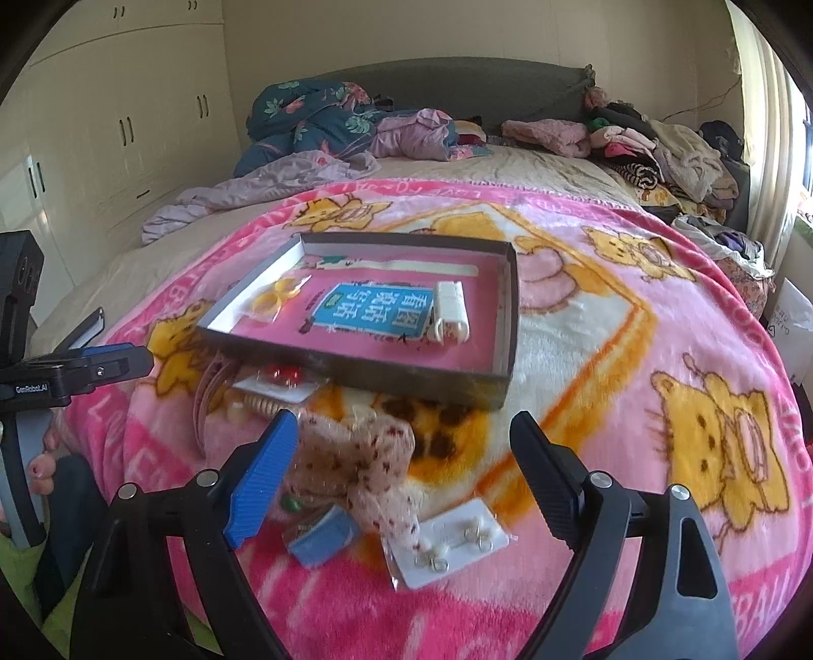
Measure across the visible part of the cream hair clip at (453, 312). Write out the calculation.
True span ≈ 2.8 cm
Opposite edges: (432, 312), (466, 312)
Apparent span = 466 − 432 = 34 px
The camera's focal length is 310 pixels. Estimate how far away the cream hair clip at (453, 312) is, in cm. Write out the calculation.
Distance from the camera = focal length × true span / apparent span = 310 × 2.8 / 34 = 25.5 cm
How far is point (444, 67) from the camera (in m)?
1.450
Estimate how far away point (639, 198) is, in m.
1.069
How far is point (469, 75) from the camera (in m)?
1.432
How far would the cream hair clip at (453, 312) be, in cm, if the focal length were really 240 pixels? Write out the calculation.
Distance from the camera = focal length × true span / apparent span = 240 × 2.8 / 34 = 19.8 cm
